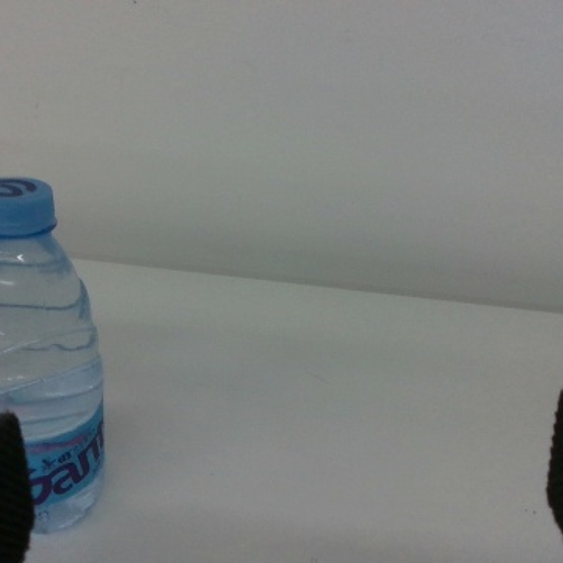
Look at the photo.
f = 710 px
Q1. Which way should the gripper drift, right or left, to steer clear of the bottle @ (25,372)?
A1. Right.

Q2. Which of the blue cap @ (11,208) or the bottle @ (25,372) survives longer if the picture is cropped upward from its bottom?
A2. The blue cap.

